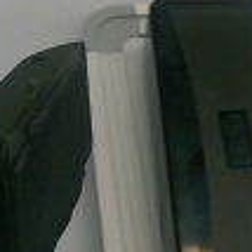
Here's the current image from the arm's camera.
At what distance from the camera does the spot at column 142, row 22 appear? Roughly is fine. Somewhere near 9 inches.
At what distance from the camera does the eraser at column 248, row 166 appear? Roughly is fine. Somewhere near 7 inches.
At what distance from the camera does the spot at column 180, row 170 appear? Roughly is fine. Somewhere near 7 inches.
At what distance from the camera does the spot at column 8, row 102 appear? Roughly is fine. Somewhere near 3 inches.
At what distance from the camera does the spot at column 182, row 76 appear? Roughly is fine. Somewhere near 7 inches.
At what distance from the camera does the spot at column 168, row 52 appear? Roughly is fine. Somewhere near 7 inches.
